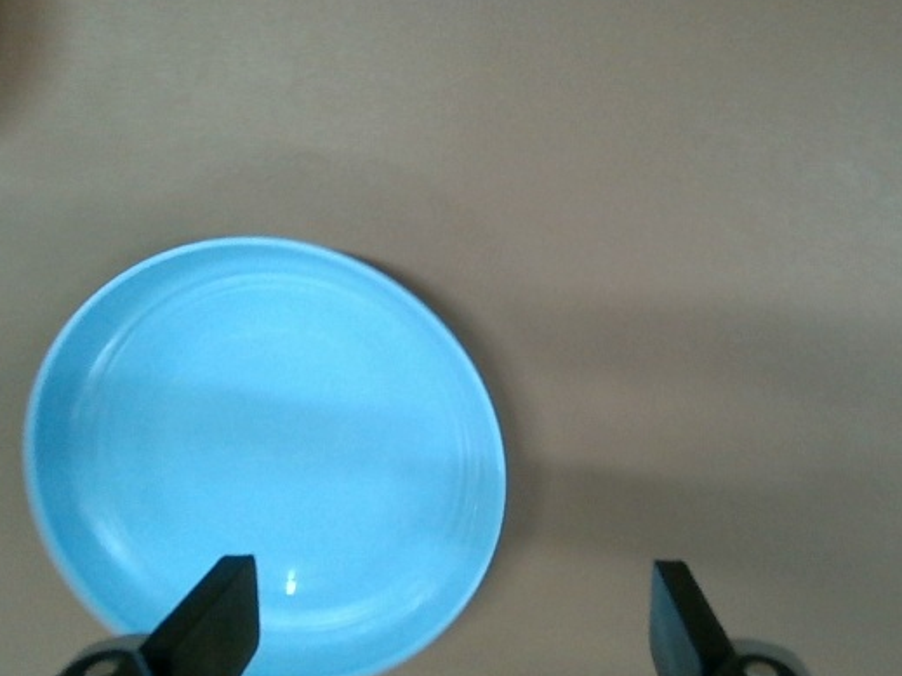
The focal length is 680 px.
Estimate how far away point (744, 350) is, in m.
0.28
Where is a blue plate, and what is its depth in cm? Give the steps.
Pixel: (251, 397)
Edge pixels: (45, 358), (488, 559)
Size in pixels = sqrt((488 - 45)^2 + (559 - 358)^2) = 486 px
Actual size ≈ 19.9 cm
Depth = focal length * actual size / size in pixels = 680 * 19.9 / 486 = 27.8 cm
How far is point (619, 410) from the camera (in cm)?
29.0
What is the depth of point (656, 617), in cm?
14.2
